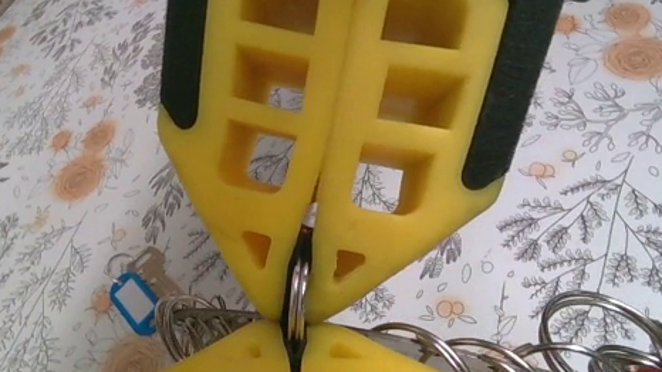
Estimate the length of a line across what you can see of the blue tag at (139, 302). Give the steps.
Real size ≈ 2.4 cm
Endpoints: (122, 316), (154, 292)
Apparent size = √((154 − 122)² + (316 − 292)²) = 40 px
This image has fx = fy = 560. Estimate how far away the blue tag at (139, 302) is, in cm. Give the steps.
Distance = focal length × real size ÷ apparent size = 560 × 2.4 ÷ 40 = 33.6 cm
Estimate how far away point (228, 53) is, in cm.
7.8
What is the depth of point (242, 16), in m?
0.078
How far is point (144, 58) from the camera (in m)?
0.510
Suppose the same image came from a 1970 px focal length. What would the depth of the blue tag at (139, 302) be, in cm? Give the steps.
Distance = focal length × real size ÷ apparent size = 1970 × 2.4 ÷ 40 = 118.2 cm
